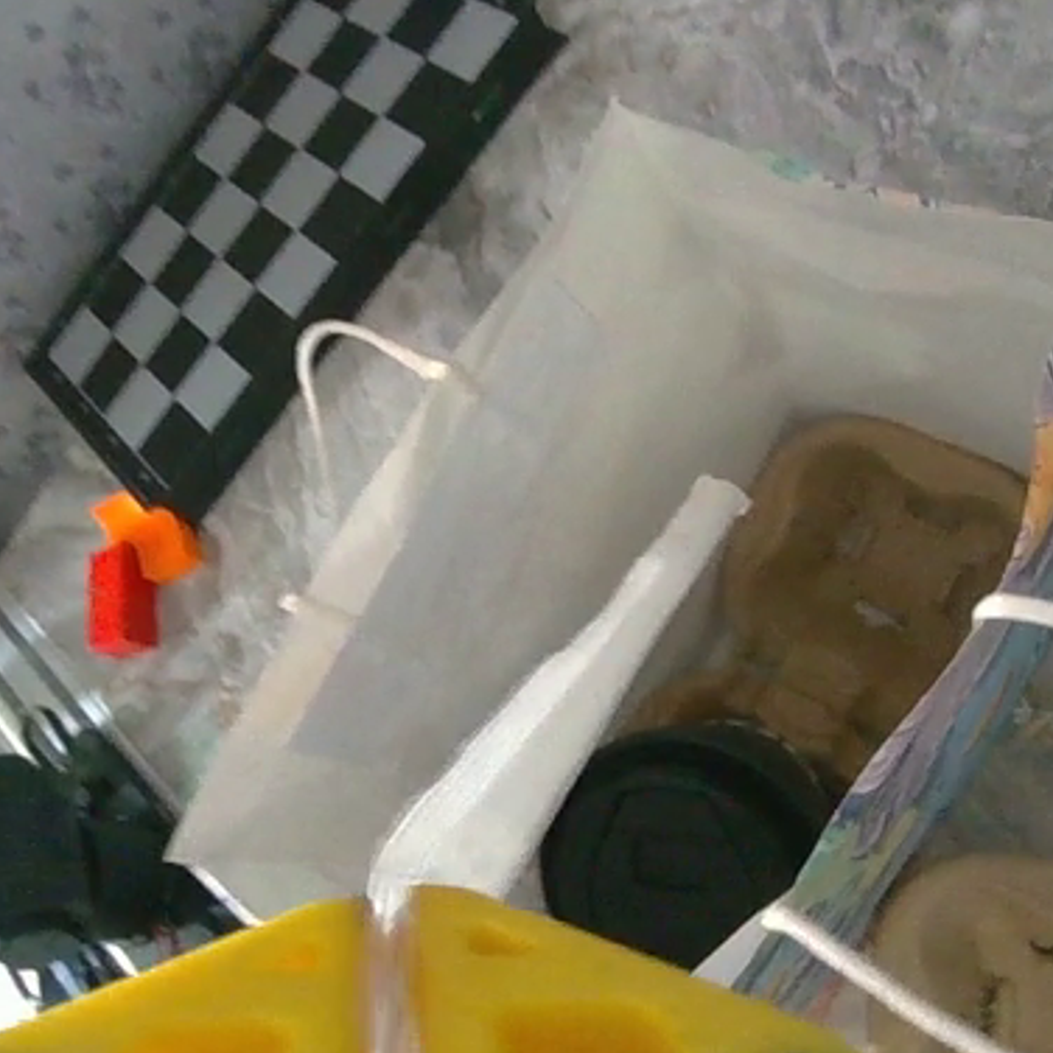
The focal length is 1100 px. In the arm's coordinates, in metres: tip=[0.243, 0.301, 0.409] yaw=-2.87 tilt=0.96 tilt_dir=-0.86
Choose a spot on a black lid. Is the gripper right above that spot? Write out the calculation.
Black lid: pixel (690, 824)
Where the gripper would land: (762, 958)
Offset right in the picture ≈ -0.041 m
Offset up in the picture ≈ 0.037 m
Picture right, in the arm's axes = (cos(yaw), sin(yaw)) = (cos(-2.87), sin(-2.87)) = (-0.963, -0.268)
Picture up, in the arm's axes = (-sin(yaw), cos(yaw)) = (0.268, -0.963)
Move = offset right × picture right + offset up × picture up = -0.041 × (-0.963, -0.268) + 0.037 × (0.268, -0.963) = (0.049, -0.025) m
Goal = tip + move = (0.243, 0.301) + (0.049, -0.025) = (0.292, 0.276) m
Distance to move = √(0.049² + (-0.025)²) = 0.055 m
Lined up (within 0.02 m)? 0.055 ≥ 0.02, so no
